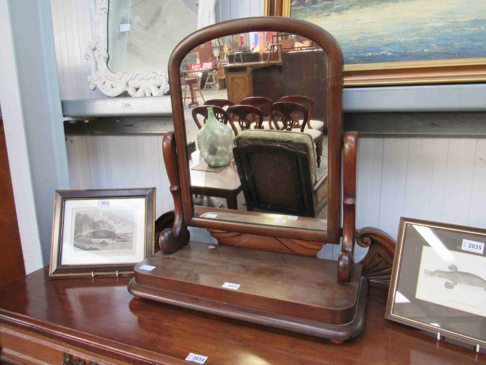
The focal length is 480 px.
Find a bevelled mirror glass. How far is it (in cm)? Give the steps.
Location: (258, 129)
Edge pixels: (246, 32), (269, 225)
Span in the image = sqrt((269 - 246)**2 + (225 - 32)**2) = 194 px
Real span ~ 48.9 cm
Depth = focal length * real span / span in the image = 480 * 48.9 / 194 = 121.0 cm
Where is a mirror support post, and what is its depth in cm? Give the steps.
Location: (348, 208)
Edge pixels: (345, 282), (351, 132)
Span in the image = sqrt((351 - 345)**2 + (282 - 132)**2) = 150 px
Real span ~ 35.3 cm
Depth = focal length * real span / span in the image = 480 * 35.3 / 150 = 113.0 cm
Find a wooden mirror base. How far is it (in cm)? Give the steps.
Location: (258, 288)
Edge pixels: (136, 268), (365, 305)
Span in the image = sqrt((365 - 136)**2 + (305 - 268)**2) = 232 px
Real span ~ 56.4 cm
Depth = focal length * real span / span in the image = 480 * 56.4 / 232 = 116.7 cm
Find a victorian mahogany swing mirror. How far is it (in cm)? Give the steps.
Location: (260, 180)
Edge pixels: (250, 19), (267, 323)
Span in the image = sqrt((267 - 250)**2 + (323 - 19)**2) = 304 px
Real span ~ 76.1 cm
Depth = focal length * real span / span in the image = 480 * 76.1 / 304 = 120.2 cm
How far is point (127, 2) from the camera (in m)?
1.499
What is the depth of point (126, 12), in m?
1.507
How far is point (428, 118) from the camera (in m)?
1.252
